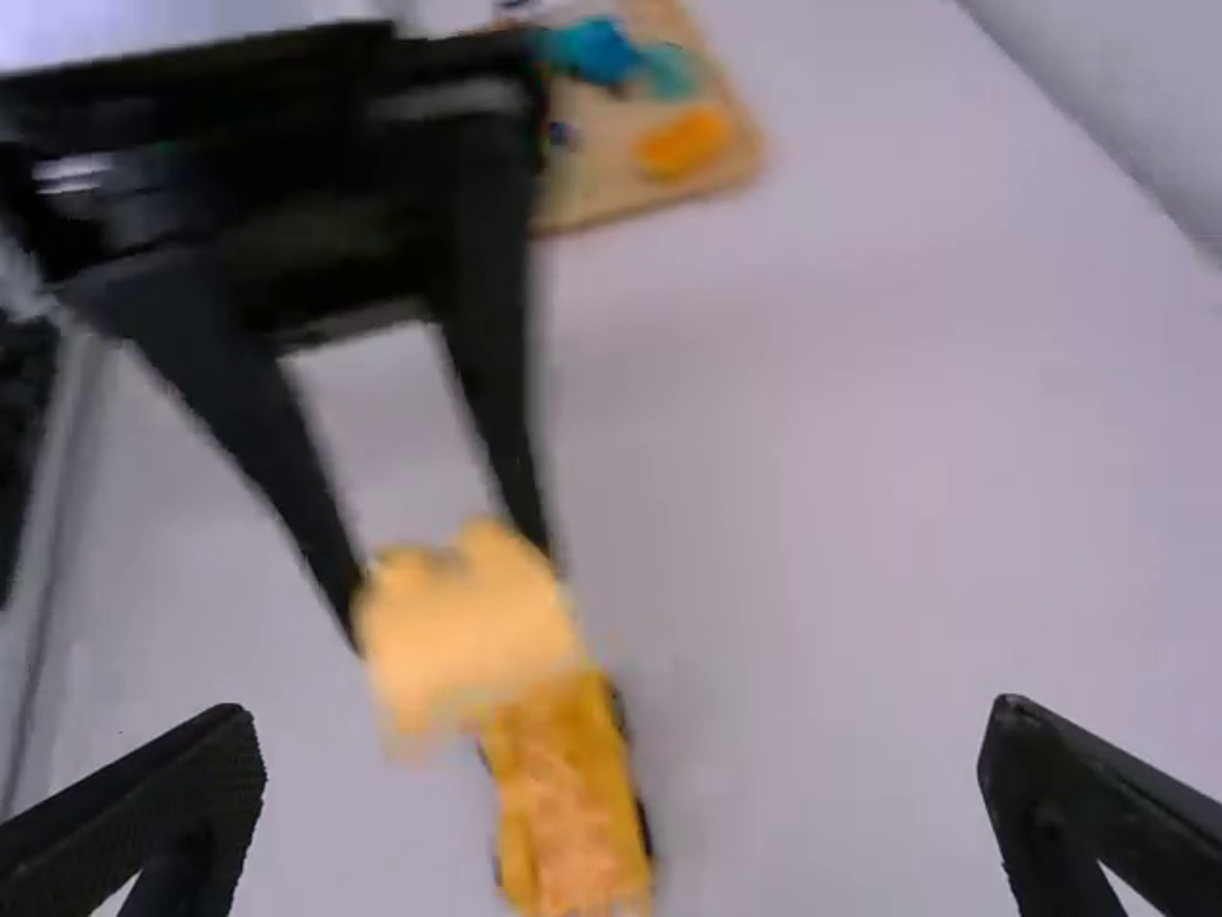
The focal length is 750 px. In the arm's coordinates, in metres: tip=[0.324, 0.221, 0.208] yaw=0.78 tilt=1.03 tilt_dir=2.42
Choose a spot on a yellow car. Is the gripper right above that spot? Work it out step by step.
Yellow car: at (575, 849)
Where the gripper would land: (694, 880)
Error right in the image ≈ -0.042 m
Error up in the image ≈ 0.009 m
Image right, in the arm's axes = (cos(yaw), sin(yaw)) = (cos(0.78), sin(0.78)) = (0.711, 0.703)
Image up, in the arm's axes = (-sin(yaw), cos(yaw)) = (-0.703, 0.711)
Move = error right × image right + error up × image up = -0.042 × (0.711, 0.703) + 0.009 × (-0.703, 0.711) = (-0.036, -0.023) m
Target = tip + move = (0.324, 0.221) + (-0.036, -0.023) = (0.288, 0.198) m
Distance to move = √((-0.036)² + (-0.023)²) = 0.043 m
Lined up (within 0.02 m)? 0.043 ≥ 0.02, so no
